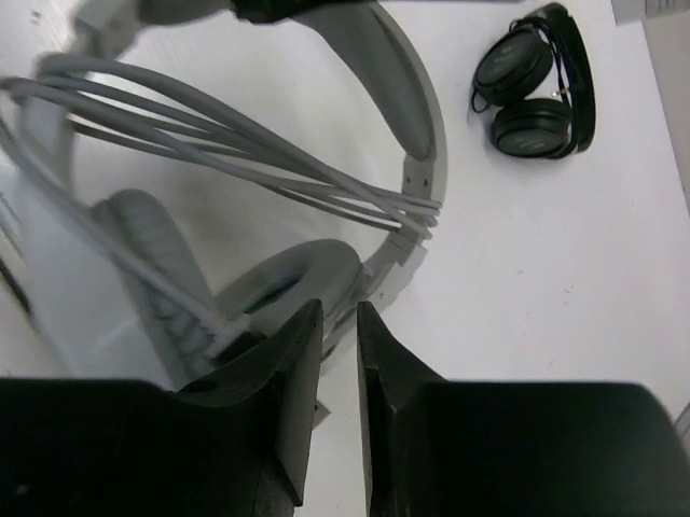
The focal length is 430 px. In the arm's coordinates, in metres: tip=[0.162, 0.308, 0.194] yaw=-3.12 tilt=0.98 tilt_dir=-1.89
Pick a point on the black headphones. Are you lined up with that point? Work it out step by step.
Black headphones: at (533, 128)
Where the gripper would land if lowered straight down: (264, 293)
Error right in the image ≈ 0.249 m
Error up in the image ≈ 0.141 m
Image right, in the arm's axes = (cos(yaw), sin(yaw)) = (cos(-3.12), sin(-3.12)) = (-1.000, -0.022)
Image up, in the arm's axes = (-sin(yaw), cos(yaw)) = (0.022, -1.000)
Move = error right × image right + error up × image up = 0.249 × (-1.000, -0.022) + 0.141 × (0.022, -1.000) = (-0.246, -0.146) m
Target = tip + move = (0.162, 0.308) + (-0.246, -0.146) = (-0.084, 0.162) m
Length of the move = √((-0.246)² + (-0.146)²) = 0.286 m
Lined up (within 0.02 m)? 0.286 ≥ 0.02, so no
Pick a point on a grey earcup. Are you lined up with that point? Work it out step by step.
Grey earcup: at (133, 214)
Where the gripper would land if lowered straight down: (264, 293)
Error right in the image ≈ -0.066 m
Error up in the image ≈ 0.032 m
Image right, in the arm's axes = (cos(yaw), sin(yaw)) = (cos(-3.12), sin(-3.12)) = (-1.000, -0.022)
Image up, in the arm's axes = (-sin(yaw), cos(yaw)) = (0.022, -1.000)
Move = error right × image right + error up × image up = -0.066 × (-1.000, -0.022) + 0.032 × (0.022, -1.000) = (0.067, -0.031) m
Target = tip + move = (0.162, 0.308) + (0.067, -0.031) = (0.229, 0.277) m
Length of the move = √(0.067² + (-0.031)²) = 0.074 m
Lined up (within 0.02 m)? 0.074 ≥ 0.02, so no
